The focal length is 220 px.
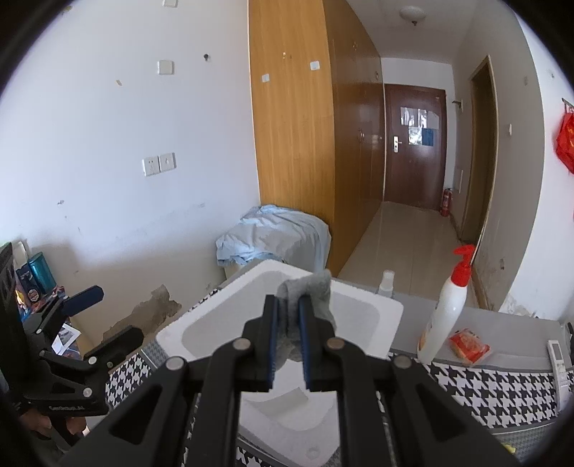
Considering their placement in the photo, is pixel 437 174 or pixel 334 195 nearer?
pixel 334 195

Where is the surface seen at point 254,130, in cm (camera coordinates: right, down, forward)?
(-23.4, -80.6, 139.9)

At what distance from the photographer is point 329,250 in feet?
4.777

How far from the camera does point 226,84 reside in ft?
3.513

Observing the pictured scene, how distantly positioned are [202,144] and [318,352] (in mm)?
1274

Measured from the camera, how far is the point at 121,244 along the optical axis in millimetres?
809

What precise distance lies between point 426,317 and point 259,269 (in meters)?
0.344

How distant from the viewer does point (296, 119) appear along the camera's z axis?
1218 millimetres

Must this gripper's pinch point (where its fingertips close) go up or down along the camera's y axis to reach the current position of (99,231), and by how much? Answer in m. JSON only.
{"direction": "up", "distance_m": 0.094}

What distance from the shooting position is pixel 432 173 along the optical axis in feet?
9.294

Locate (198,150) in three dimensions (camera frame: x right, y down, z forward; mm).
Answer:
(-493, -524, 1074)

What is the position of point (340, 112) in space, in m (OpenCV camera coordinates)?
(0.333, -0.828, 1.179)

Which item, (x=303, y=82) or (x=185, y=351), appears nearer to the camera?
(x=185, y=351)

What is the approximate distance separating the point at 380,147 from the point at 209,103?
252.5 cm

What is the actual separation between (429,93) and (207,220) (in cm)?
362.2

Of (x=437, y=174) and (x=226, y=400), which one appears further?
(x=437, y=174)

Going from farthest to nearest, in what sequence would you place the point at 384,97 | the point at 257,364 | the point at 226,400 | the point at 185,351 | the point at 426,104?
1. the point at 384,97
2. the point at 426,104
3. the point at 185,351
4. the point at 257,364
5. the point at 226,400

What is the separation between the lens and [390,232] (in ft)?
7.919

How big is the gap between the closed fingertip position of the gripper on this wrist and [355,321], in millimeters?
125

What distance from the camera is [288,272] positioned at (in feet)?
0.859

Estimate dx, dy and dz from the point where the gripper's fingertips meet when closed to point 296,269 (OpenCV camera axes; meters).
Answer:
(0.010, -0.007, 0.136)

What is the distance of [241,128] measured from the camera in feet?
4.260

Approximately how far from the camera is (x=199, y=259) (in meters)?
1.255

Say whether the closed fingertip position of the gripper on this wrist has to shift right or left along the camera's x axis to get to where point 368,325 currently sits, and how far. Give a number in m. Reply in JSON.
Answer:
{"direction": "right", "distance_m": 0.084}

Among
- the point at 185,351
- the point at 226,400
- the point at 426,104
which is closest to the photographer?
the point at 226,400

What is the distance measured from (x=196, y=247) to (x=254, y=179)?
656 mm

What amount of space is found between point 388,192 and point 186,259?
332.8cm
